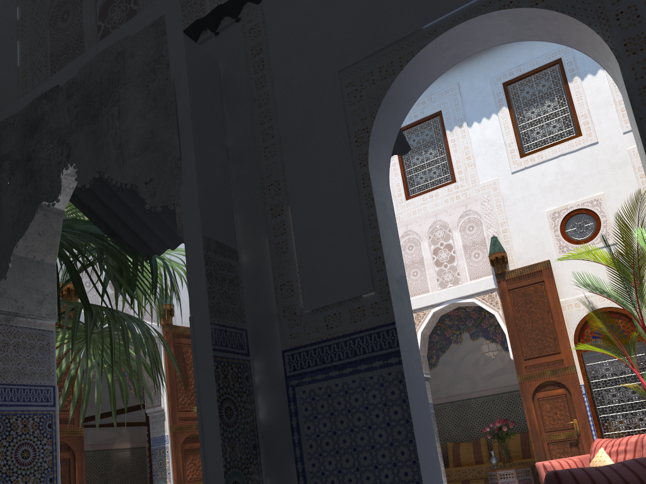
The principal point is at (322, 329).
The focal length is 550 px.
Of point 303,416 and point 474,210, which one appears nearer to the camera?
point 303,416

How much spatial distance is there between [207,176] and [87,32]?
1366 millimetres

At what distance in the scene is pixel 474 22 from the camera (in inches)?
58.7

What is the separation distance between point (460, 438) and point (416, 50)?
24.2ft

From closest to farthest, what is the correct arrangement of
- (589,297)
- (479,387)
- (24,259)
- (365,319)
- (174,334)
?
(365,319)
(24,259)
(589,297)
(174,334)
(479,387)

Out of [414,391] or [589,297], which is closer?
[414,391]

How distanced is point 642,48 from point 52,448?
8.21 ft

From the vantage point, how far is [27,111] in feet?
7.54

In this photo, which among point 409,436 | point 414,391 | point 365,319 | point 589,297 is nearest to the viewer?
point 414,391

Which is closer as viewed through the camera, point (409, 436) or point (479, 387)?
point (409, 436)

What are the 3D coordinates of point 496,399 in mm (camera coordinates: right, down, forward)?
(2574, 1051, 8214)

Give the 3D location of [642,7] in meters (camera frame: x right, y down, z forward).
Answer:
(0.81, -0.82, 1.40)

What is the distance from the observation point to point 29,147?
225 cm

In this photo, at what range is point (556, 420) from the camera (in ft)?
18.3

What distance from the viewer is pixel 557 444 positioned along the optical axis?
18.2 feet

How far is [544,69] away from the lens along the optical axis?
20.3 feet

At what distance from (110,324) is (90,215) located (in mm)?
748

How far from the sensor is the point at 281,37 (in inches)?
79.0

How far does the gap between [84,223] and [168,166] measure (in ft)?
5.71

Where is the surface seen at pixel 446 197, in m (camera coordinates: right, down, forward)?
(1.46, -1.56, 6.56)

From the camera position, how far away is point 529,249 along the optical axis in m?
5.99

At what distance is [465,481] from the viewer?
7637 millimetres

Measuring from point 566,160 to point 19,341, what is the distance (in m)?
5.60
